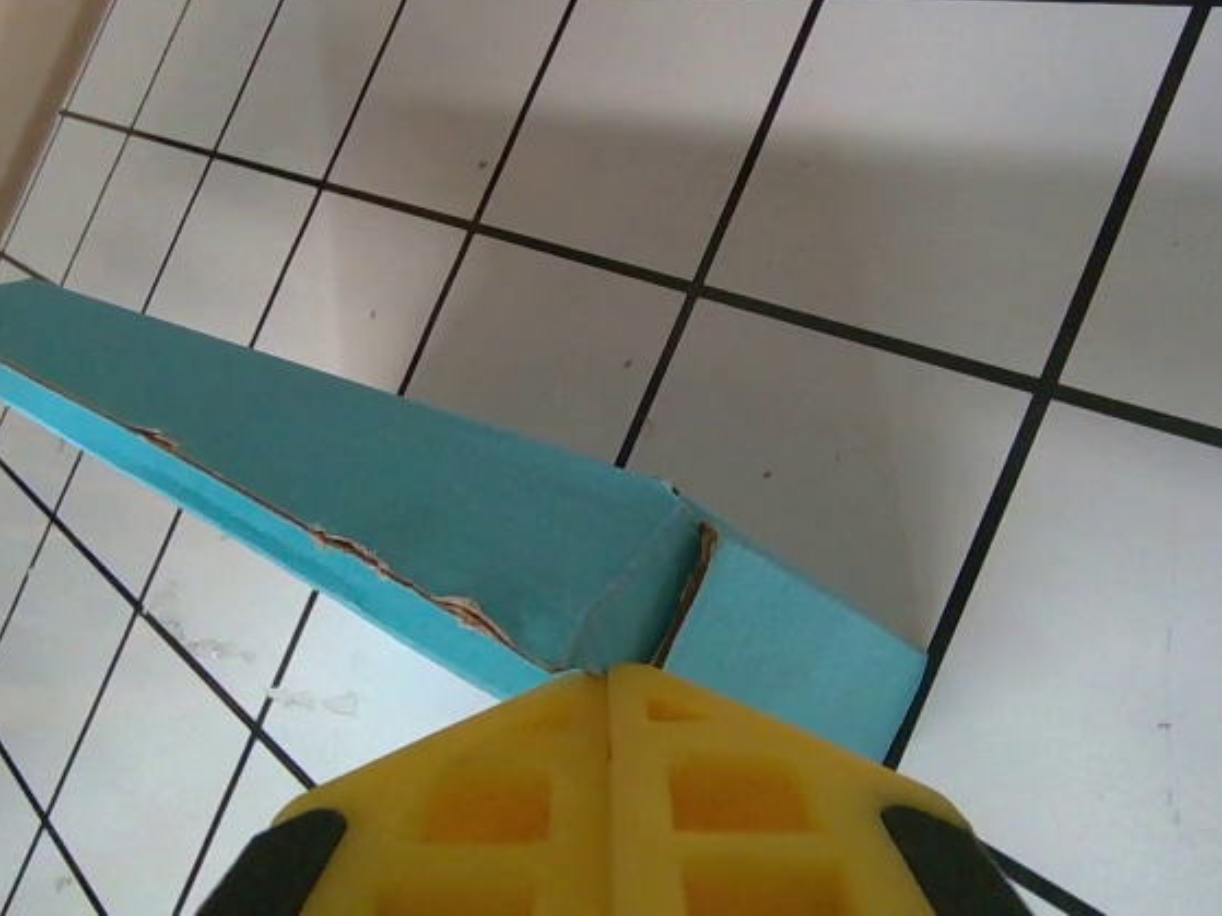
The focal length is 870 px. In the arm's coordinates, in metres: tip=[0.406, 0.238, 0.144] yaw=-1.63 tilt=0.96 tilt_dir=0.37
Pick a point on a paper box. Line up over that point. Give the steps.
Paper box: at (523, 560)
Spot straight below the gripper: (859, 722)
Offset right in the picture ≈ -0.014 m
Offset up in the picture ≈ 0.019 m
Picture right, in the arm's axes = (cos(yaw), sin(yaw)) = (cos(-1.63), sin(-1.63)) = (-0.059, -0.998)
Picture up, in the arm's axes = (-sin(yaw), cos(yaw)) = (0.998, -0.059)
Move = offset right × picture right + offset up × picture up = -0.014 × (-0.059, -0.998) + 0.019 × (0.998, -0.059) = (0.020, 0.013) m
Target = tip + move = (0.406, 0.238) + (0.020, 0.013) = (0.426, 0.251) m
Length of the move = √(0.020² + 0.013²) = 0.024 m
Lined up already (within 0.02 m)? 0.024 ≥ 0.02, so no
